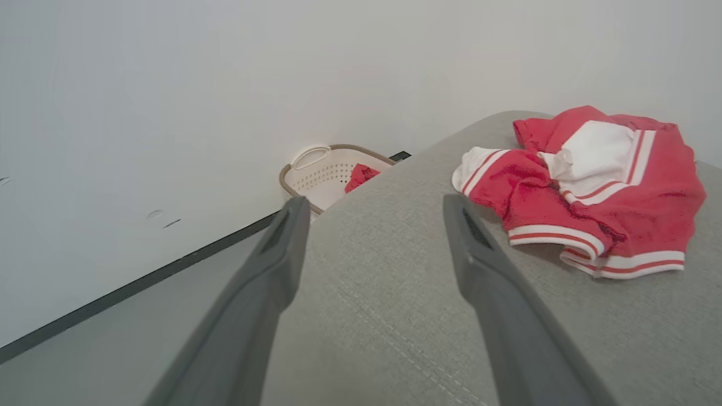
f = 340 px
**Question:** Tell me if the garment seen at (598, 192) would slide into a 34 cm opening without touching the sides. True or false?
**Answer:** true

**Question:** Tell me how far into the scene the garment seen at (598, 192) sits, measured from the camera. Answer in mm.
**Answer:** 292 mm

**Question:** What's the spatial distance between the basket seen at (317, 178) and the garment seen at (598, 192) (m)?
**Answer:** 0.64 m

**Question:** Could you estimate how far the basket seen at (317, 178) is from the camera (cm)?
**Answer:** 83 cm

